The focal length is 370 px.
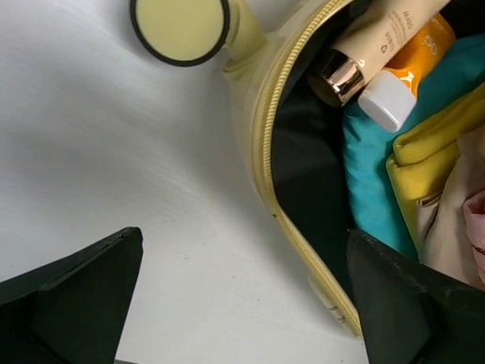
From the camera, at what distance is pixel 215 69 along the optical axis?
27.2 centimetres

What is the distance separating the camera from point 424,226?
29.0 centimetres

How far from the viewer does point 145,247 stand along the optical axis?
0.319m

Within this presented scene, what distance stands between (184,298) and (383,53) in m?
0.271

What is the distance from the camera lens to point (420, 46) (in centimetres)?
24.9

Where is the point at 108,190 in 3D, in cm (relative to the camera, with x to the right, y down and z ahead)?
(-10.4, 0.7, 28.9)

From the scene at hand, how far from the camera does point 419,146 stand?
271 millimetres

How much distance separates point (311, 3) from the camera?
174mm

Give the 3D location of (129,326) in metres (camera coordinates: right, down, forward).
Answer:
(-0.107, 0.139, 0.351)

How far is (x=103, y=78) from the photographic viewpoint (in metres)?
0.256

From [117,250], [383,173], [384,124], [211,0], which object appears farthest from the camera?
[383,173]

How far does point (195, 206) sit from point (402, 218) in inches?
7.19

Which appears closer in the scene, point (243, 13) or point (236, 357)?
point (243, 13)

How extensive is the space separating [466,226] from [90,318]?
0.270m

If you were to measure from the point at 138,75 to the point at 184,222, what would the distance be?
12.5 cm

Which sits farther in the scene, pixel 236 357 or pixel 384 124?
pixel 236 357

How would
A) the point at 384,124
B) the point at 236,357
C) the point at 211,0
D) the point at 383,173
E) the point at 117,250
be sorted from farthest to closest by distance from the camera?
the point at 236,357
the point at 383,173
the point at 384,124
the point at 211,0
the point at 117,250

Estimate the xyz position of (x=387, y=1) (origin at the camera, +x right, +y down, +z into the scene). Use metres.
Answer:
(0.091, -0.113, 0.231)

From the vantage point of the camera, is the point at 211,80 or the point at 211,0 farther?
the point at 211,80

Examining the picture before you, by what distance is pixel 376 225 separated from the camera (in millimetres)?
322

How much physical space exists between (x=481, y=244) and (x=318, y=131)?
0.148 metres

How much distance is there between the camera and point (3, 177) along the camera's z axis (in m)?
0.265

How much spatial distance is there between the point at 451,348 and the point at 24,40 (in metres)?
0.270
